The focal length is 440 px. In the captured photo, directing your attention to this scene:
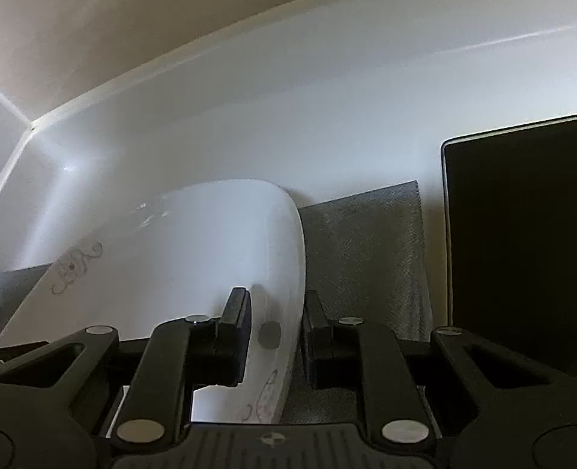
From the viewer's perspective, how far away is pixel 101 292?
21.1cm

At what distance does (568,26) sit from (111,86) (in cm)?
33.4

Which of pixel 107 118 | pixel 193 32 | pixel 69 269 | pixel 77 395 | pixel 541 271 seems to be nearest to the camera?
pixel 77 395

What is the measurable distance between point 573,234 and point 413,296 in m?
0.07

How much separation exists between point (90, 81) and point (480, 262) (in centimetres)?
32.4

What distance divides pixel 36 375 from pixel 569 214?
0.19 m

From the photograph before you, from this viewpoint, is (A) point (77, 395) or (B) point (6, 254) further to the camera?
(B) point (6, 254)

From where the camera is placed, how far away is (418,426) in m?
0.06

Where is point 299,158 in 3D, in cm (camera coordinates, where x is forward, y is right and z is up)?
(24.6, 0.6, 4.2)

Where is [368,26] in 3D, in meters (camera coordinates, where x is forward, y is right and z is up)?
(0.241, 0.049, 0.122)

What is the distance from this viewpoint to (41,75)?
330 mm

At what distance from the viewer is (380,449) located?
0.06 meters

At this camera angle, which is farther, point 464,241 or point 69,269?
point 69,269

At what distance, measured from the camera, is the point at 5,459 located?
4.5 cm

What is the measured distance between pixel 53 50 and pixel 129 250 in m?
0.21

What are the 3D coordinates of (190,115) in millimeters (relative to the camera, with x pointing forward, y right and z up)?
(323, -75, 90)

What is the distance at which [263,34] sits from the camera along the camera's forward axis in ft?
0.86

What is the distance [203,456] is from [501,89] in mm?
224

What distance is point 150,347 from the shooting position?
84 mm

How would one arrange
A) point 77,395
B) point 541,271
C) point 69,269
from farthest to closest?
point 69,269, point 541,271, point 77,395

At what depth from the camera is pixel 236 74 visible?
0.29 meters

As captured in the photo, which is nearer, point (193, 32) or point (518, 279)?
point (518, 279)

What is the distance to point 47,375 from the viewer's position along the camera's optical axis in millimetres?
74
